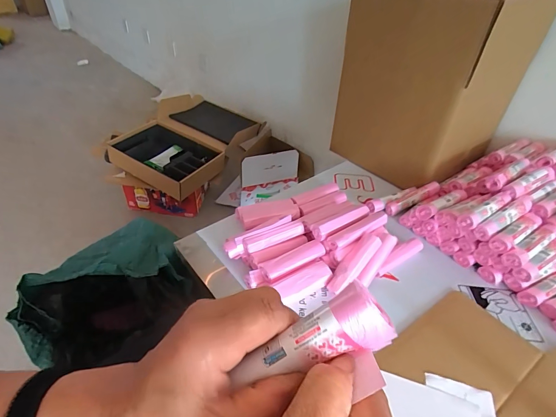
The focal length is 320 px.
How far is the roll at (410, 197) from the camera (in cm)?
68.4
